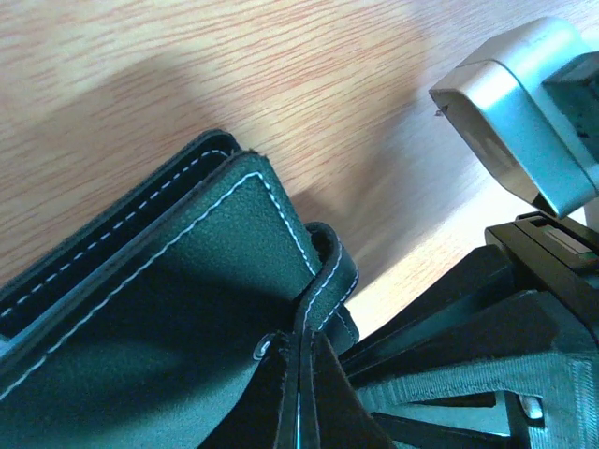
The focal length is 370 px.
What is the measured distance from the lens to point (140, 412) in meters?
0.078

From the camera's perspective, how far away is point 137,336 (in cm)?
7.2

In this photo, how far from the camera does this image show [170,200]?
7.5cm

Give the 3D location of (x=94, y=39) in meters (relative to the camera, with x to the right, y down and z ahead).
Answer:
(-0.033, -0.030, 0.059)

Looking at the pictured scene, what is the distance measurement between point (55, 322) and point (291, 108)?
66 mm

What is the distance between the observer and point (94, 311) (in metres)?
0.066

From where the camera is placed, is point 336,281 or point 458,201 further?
point 458,201

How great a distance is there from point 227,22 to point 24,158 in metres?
0.044

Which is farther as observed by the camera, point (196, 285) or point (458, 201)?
point (458, 201)

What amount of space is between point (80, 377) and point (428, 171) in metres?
0.128

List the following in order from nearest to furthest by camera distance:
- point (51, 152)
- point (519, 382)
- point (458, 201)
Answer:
point (51, 152) → point (519, 382) → point (458, 201)

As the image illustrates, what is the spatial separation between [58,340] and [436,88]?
0.110 m

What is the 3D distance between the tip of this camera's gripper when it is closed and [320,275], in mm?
20

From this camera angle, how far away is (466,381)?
91mm

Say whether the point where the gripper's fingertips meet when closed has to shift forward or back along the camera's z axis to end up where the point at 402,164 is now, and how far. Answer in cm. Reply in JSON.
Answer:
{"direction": "forward", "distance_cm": 3.4}

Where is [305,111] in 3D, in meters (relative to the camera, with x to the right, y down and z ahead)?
(0.002, -0.028, 0.092)

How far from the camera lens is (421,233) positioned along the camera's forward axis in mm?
163

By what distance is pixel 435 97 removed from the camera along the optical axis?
11.2 cm

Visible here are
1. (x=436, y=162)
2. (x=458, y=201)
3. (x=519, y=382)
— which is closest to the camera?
(x=519, y=382)

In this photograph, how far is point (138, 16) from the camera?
61 mm

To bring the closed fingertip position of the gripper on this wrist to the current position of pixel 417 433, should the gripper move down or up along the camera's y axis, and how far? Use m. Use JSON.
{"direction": "down", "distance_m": 0.032}

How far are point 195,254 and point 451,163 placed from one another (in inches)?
4.65

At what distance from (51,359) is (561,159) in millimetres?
110

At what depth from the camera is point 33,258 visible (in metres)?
0.068

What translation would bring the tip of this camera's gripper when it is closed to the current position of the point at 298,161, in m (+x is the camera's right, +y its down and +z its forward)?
(0.000, -0.050, 0.003)

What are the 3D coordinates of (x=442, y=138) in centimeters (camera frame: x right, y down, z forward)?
(5.5, -3.1, 13.8)

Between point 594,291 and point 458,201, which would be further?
point 458,201
